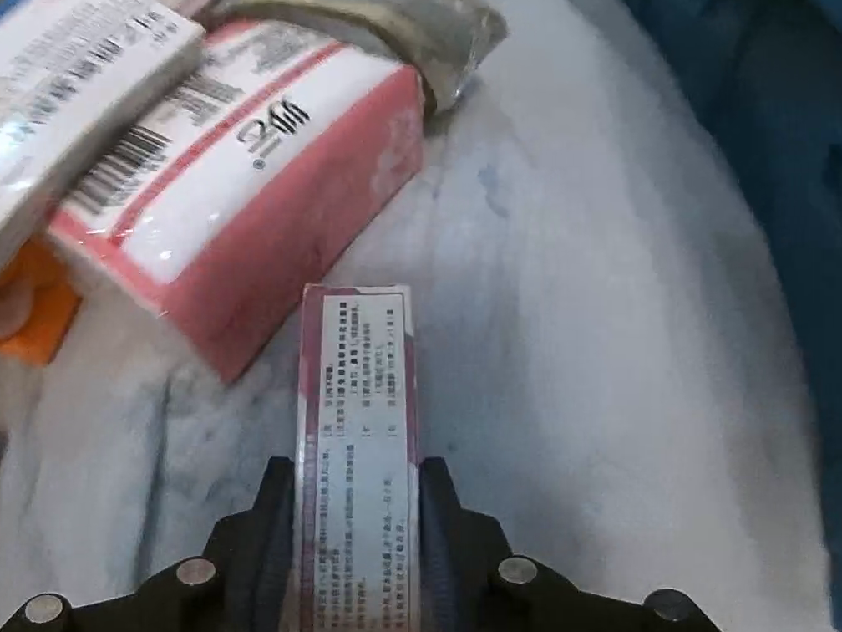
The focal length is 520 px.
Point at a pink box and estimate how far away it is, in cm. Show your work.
Position in the image: (355, 553)
Edges: (296, 506), (417, 509)
Span in the image = sqrt((417 - 296)^2 + (509 - 506)^2) = 121 px
True span: about 2.2 cm
Depth = focal length * true span / span in the image = 520 * 2.2 / 121 = 9.5 cm
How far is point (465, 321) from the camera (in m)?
0.114
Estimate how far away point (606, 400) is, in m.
0.104
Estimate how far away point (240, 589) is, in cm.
6.9
